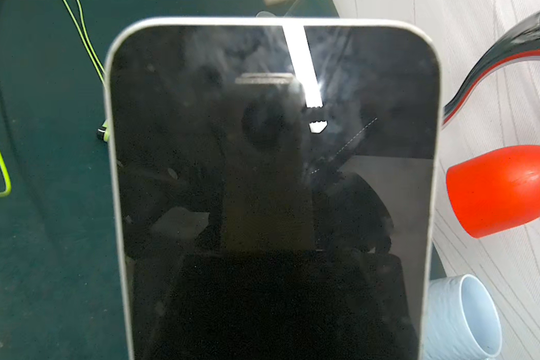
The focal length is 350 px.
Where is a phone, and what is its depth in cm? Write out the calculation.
Pixel: (330, 131)
Edge pixels: (123, 270), (427, 268)
Apparent span = √((427 − 123)² + (270 − 268)²) = 304 px
Real span ≈ 8.4 cm
Depth = focal length × real span / apparent span = 350 × 8.4 / 304 = 9.7 cm
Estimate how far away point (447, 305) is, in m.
0.397
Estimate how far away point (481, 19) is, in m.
0.537
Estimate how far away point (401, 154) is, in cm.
9.1
